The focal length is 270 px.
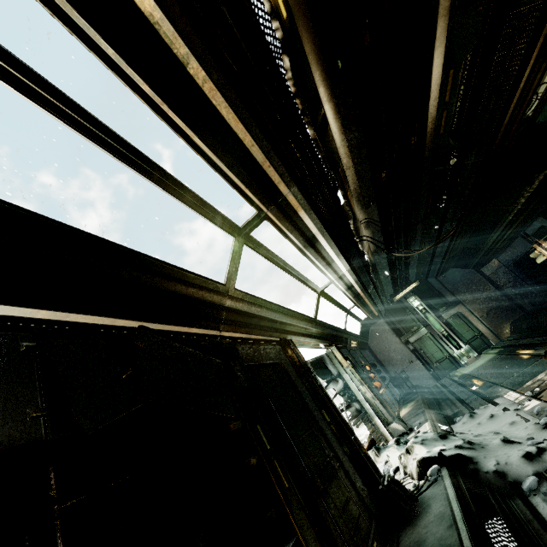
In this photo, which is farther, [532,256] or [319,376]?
[532,256]

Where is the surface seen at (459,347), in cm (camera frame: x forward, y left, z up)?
(1360, -924, -368)

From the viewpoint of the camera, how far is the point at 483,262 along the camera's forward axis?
13.3 m

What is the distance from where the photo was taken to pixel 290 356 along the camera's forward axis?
4.45 meters

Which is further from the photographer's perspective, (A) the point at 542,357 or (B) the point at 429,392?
(B) the point at 429,392

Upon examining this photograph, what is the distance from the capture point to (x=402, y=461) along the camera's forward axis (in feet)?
15.5

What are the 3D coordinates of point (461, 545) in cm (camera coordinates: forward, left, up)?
(242, -166, -240)

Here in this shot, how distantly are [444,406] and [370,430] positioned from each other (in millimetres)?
3678

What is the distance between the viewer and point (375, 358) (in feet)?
50.3

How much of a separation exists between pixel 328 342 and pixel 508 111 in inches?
238

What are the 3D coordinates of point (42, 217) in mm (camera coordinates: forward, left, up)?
(1584, 1339, 324)

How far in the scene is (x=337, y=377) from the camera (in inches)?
308

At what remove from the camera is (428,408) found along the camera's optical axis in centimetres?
829

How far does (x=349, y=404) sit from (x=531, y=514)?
4.65 m

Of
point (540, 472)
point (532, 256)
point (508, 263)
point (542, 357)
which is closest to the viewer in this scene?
point (540, 472)

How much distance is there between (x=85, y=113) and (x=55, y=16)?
453 millimetres

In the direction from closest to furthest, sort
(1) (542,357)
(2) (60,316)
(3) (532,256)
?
(2) (60,316)
(1) (542,357)
(3) (532,256)

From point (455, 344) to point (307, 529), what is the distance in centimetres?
1443

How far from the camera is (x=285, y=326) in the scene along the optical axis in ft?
16.0

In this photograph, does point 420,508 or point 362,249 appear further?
point 362,249

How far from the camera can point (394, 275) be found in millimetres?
11656

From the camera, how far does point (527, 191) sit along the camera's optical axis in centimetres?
755

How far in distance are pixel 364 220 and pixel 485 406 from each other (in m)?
5.23
